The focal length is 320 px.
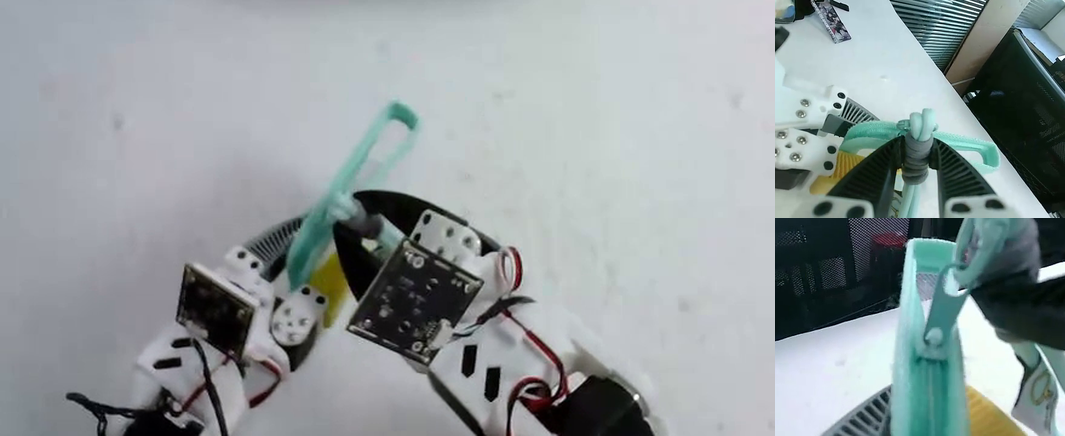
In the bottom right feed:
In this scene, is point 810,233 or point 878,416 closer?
point 878,416

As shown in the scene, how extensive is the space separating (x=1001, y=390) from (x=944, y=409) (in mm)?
313

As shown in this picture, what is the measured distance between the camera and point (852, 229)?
1.822 feet

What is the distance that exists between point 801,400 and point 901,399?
1.087 ft

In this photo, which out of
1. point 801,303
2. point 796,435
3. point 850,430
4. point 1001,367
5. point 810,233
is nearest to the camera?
point 850,430

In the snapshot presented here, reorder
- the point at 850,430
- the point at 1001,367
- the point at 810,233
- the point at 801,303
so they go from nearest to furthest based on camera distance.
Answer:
the point at 850,430, the point at 1001,367, the point at 810,233, the point at 801,303

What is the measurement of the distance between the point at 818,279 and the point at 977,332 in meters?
0.310

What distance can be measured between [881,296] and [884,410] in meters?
0.607

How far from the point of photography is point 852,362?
17.88 inches

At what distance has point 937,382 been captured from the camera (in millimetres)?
97

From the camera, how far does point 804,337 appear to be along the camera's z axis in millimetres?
517

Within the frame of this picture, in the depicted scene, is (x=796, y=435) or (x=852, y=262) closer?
(x=796, y=435)

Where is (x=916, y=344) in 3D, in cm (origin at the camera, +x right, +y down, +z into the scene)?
(-0.1, 0.5, 10.1)

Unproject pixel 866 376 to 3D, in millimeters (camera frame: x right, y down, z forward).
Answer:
(-70, 65, 425)

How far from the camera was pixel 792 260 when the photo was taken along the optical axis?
21.71 inches

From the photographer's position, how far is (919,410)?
0.310 ft

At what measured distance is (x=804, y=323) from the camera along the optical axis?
0.647 meters

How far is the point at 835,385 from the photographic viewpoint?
41.2cm

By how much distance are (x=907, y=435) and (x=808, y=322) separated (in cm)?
59.9

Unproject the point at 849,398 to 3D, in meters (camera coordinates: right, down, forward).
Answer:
(-0.084, 0.086, 0.389)

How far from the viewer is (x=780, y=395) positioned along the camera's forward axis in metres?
0.401

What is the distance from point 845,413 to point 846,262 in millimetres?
325

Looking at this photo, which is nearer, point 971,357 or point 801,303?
point 971,357
